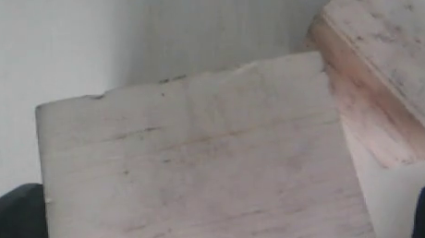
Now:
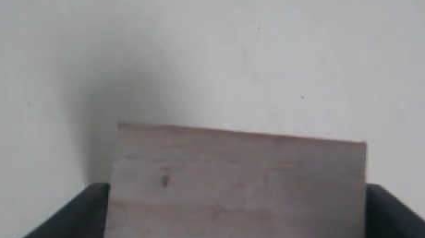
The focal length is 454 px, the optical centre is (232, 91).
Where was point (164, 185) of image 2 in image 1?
moved
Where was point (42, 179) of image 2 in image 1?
[60, 62]
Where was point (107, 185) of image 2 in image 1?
on the gripper
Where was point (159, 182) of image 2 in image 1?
moved
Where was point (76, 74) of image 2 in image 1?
out of view
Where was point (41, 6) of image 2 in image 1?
out of view
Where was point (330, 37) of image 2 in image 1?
out of view
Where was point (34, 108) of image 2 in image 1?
out of view
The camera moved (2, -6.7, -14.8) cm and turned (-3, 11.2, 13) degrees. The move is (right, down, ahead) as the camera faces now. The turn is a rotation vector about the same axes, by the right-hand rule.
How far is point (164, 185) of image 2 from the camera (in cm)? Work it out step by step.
Match in image 1: it moved, so can't triangulate
Depth by eye ≈ 10.7 cm
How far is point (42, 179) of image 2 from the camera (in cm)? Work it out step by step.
Match in image 1: (60, 62)
Lens distortion: small
Without the rotation = (60, 62) rotated by (3, -11.2, -13) degrees = (-56, 88)
Shift in x = -56 − 42 = -98 px
Pixels from centre = -56 − 232 = -288 px
Depth = (focal length × move right − pixels from centre × move ahead) ÷ shift = (454 × 2 − (-288) × (-14.8)) ÷ (-98) = (908 − 4262.4) ÷ (-98) = -3354.4 ÷ (-98) = 34.2 cm
